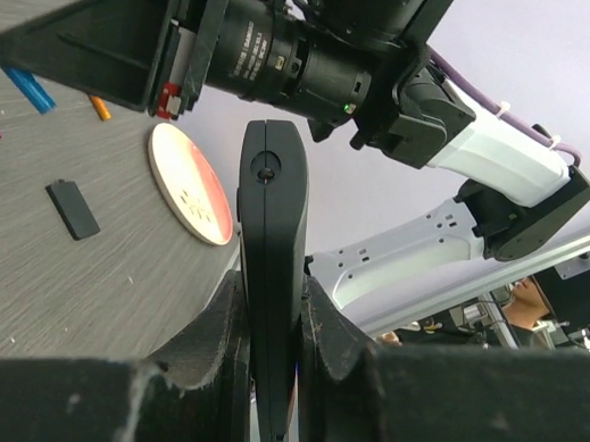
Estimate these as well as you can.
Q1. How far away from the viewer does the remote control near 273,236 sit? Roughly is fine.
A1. Measured from the camera, the remote control near 273,236 is 8 cm away.

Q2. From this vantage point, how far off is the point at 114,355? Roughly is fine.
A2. Looking through the camera, the point at 114,355 is about 38 cm away.

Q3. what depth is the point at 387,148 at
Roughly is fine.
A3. Measured from the camera, the point at 387,148 is 31 cm away.

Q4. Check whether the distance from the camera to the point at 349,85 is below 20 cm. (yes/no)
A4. No

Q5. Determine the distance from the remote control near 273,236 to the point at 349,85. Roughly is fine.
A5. From the remote control near 273,236 to the point at 349,85 it is 22 cm.

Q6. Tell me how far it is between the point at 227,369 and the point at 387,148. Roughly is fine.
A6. The point at 227,369 and the point at 387,148 sit about 26 cm from each other.

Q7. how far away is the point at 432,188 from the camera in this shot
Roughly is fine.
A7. In camera coordinates, the point at 432,188 has a depth of 83 cm.

